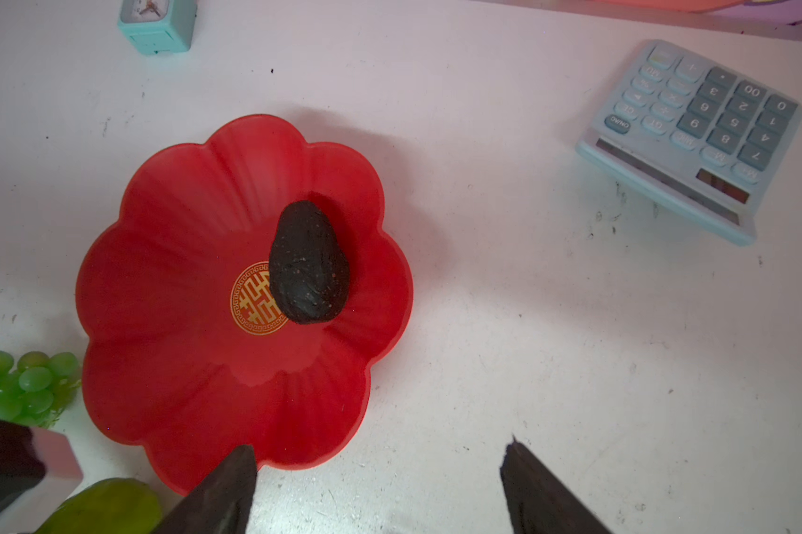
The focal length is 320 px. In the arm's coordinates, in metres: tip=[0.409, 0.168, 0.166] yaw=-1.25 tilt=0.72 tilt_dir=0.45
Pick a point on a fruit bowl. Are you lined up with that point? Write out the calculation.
Fruit bowl: pixel (207, 375)
Where the gripper would land if lowered vertically: (407, 405)
Error right in the image: about -0.165 m
Error up in the image: about 0.019 m
Image right, in the arm's axes = (cos(yaw), sin(yaw)) = (cos(-1.25), sin(-1.25)) = (0.315, -0.949)
Image up, in the arm's axes = (-sin(yaw), cos(yaw)) = (0.949, 0.315)
Move = error right * image right + error up * image up = -0.165 * (0.315, -0.949) + 0.019 * (0.949, 0.315) = (-0.034, 0.163) m
New position = tip + move = (0.409, 0.168) + (-0.034, 0.163) = (0.375, 0.331) m
Distance to move = sqrt((-0.034)^2 + 0.163^2) = 0.167 m
Lined up (within 0.02 m)? 0.167 >= 0.02, so no
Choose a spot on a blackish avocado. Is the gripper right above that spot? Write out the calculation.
Blackish avocado: pixel (308, 261)
Where the gripper would land if lowered vertically: (407, 405)
Error right in the image: about -0.066 m
Error up in the image: about 0.093 m
Image right, in the arm's axes = (cos(yaw), sin(yaw)) = (cos(-1.25), sin(-1.25)) = (0.315, -0.949)
Image up, in the arm's axes = (-sin(yaw), cos(yaw)) = (0.949, 0.315)
Move = error right * image right + error up * image up = -0.066 * (0.315, -0.949) + 0.093 * (0.949, 0.315) = (0.067, 0.092) m
New position = tip + move = (0.409, 0.168) + (0.067, 0.092) = (0.476, 0.260) m
Distance to move = sqrt(0.067^2 + 0.092^2) = 0.114 m
Lined up (within 0.02 m)? 0.114 >= 0.02, so no
